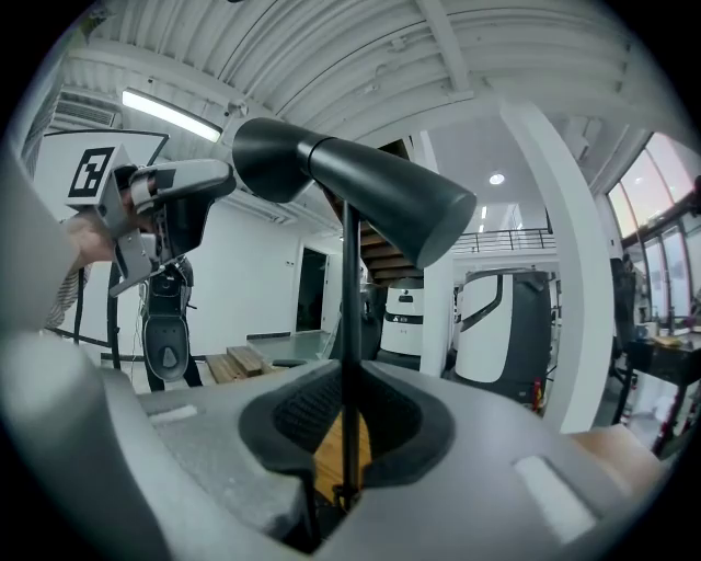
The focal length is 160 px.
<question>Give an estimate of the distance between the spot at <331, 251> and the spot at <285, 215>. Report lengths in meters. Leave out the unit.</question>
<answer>1.75</answer>
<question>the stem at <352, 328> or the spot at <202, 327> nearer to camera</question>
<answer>stem at <352, 328></answer>
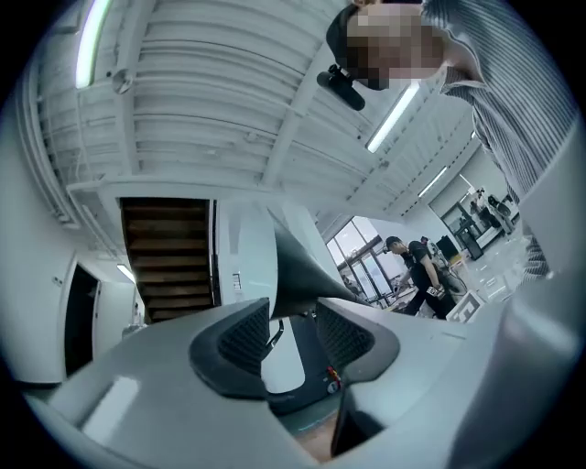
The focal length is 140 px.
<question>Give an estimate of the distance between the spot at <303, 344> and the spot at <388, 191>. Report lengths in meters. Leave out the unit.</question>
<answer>3.67</answer>
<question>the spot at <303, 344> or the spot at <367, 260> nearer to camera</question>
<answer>spot at <303, 344></answer>
